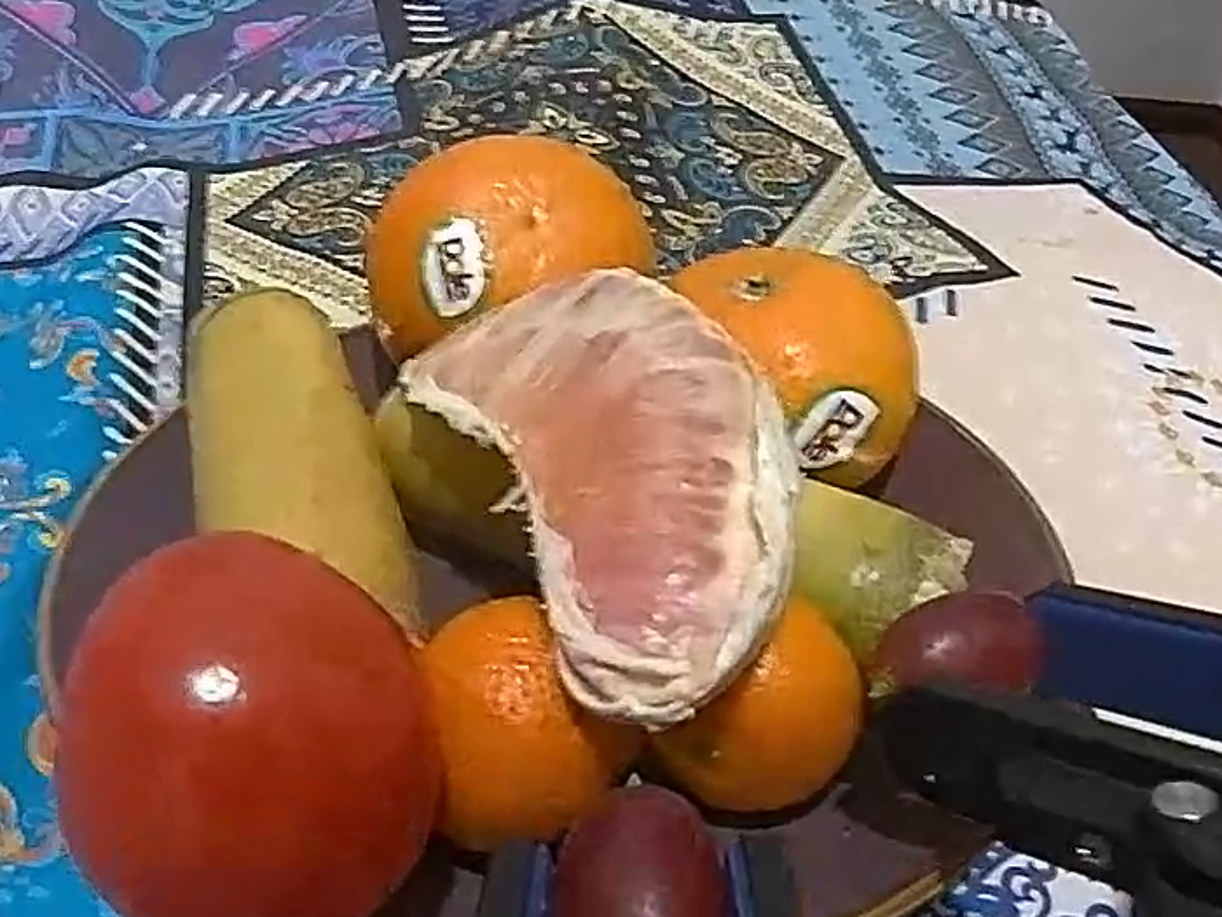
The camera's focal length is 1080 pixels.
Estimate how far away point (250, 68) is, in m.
0.352
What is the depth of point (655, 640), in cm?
13.3
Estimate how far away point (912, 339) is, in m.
0.216
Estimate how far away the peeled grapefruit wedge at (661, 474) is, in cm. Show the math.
Real size ≈ 4.2 cm
Opposite edges: (531, 547), (780, 409)
Apparent size = √((780 − 531)² + (547 − 409)²) = 285 px
Depth = focal length × real size ÷ apparent size = 1080 × 4.2 ÷ 285 = 15.9 cm
